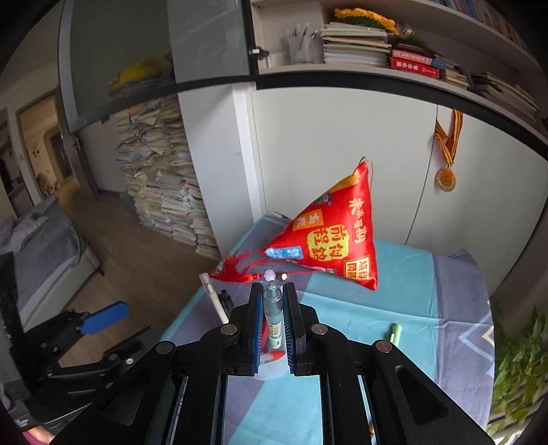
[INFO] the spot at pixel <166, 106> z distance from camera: 28 inches
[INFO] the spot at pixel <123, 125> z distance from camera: 36 inches
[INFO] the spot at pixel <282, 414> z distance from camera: 8 inches
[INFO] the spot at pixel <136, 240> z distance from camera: 54 inches
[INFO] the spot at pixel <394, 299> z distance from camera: 12 inches
